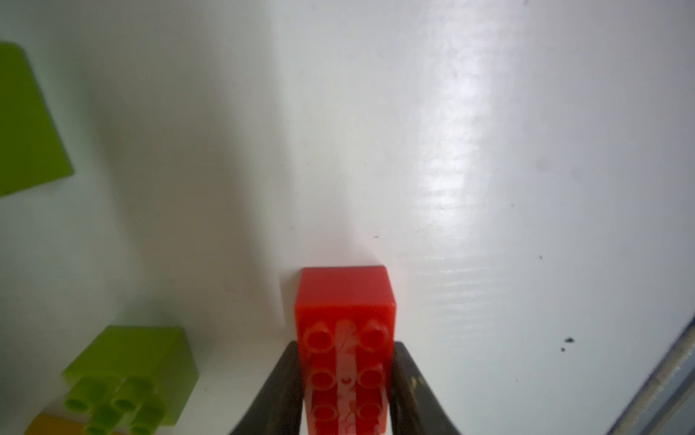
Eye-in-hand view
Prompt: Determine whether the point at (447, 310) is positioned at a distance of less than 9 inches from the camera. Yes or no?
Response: Yes

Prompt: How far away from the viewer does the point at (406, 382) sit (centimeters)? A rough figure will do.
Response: About 7 centimeters

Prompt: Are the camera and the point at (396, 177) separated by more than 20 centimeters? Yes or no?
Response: No

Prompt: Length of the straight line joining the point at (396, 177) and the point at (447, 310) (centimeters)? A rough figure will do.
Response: About 6 centimeters

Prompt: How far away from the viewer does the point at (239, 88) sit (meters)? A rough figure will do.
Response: About 0.06 meters

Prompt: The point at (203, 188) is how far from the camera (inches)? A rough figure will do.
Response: About 3 inches

